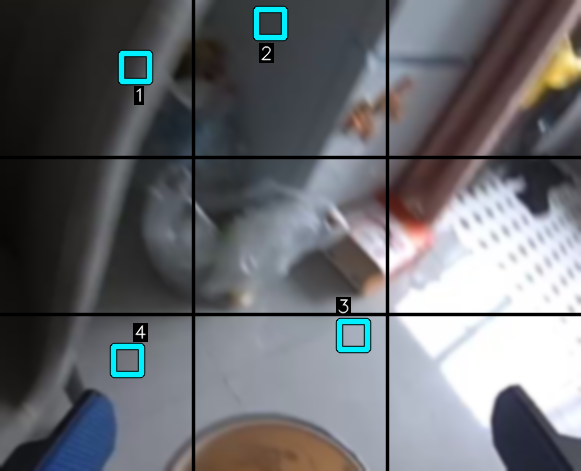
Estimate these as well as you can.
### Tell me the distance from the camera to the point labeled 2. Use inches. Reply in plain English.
From where the picture was taken, the point labeled 2 is about 37 inches away.

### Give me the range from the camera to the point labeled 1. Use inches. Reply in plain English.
The z-distance from the camera to the point labeled 1 is 9 inches.

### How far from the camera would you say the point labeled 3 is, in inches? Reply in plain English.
In camera coordinates, the point labeled 3 has a depth of 43 inches.

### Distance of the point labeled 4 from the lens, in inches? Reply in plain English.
The point labeled 4 lies at roughly 34 inches from the camera.

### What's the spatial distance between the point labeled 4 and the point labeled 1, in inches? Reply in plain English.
Going straight from the point labeled 4 to the point labeled 1 covers 30 inches.

